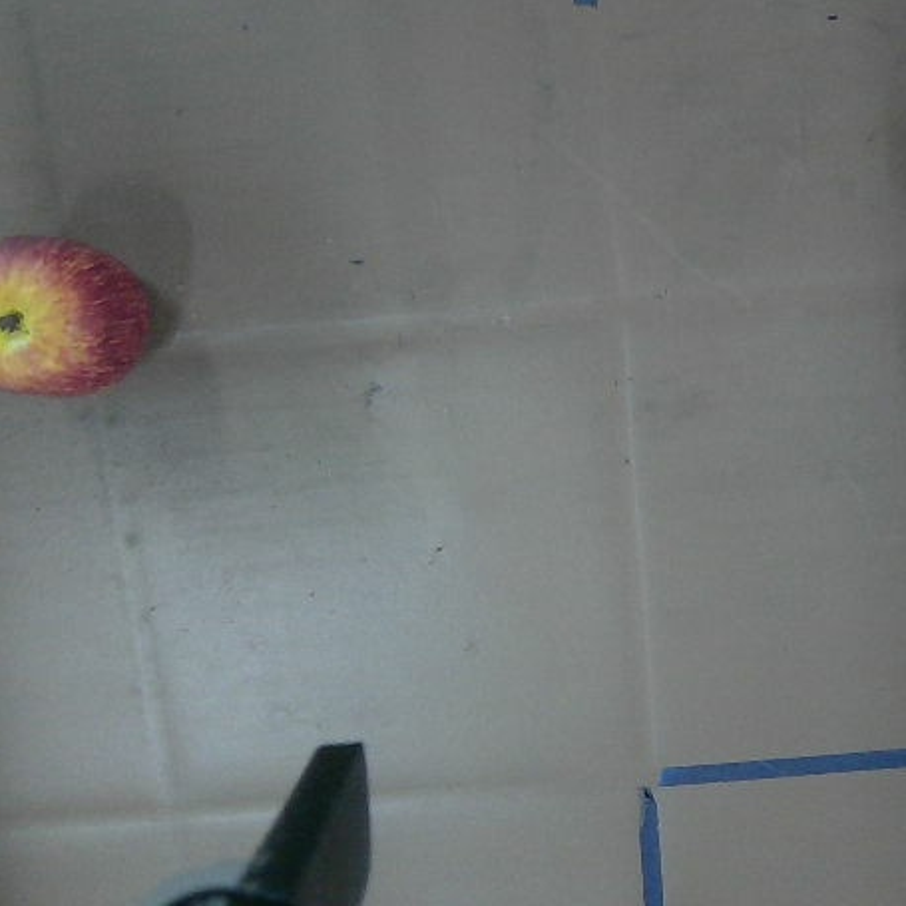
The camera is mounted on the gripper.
Determine if the end effector, advanced 4 in along its pointing direction, would still be short of the red apple near (56, 317). (yes/no)
=> Yes
What left/right and up/down correction puts the red apple near (56, 317) dead ahead of the jaws? [inches]
=> 8.7 in left, 3.1 in up
